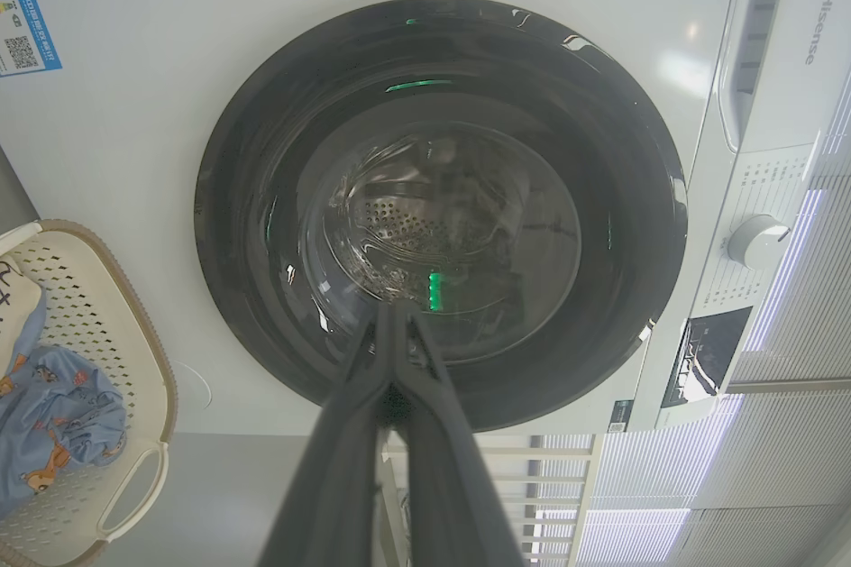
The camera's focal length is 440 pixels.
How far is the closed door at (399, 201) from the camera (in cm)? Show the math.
Physical size ≈ 45.6 cm
Endpoints: (200, 168), (683, 249)
Size in pixels = √((683 - 200)² + (249 - 168)²) = 490 px
Depth = focal length × physical size / size in pixels = 440 × 45.6 / 490 = 40.9 cm
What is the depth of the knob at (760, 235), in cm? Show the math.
Physical size ≈ 5.3 cm
Endpoints: (744, 265), (772, 216)
Size in pixels = √((772 - 744)² + (265 - 216)²) = 56 px
Depth = focal length × physical size / size in pixels = 440 × 5.3 / 56 = 41.6 cm
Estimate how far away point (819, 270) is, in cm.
159.1
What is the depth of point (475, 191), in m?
0.472
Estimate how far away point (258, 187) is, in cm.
41.6
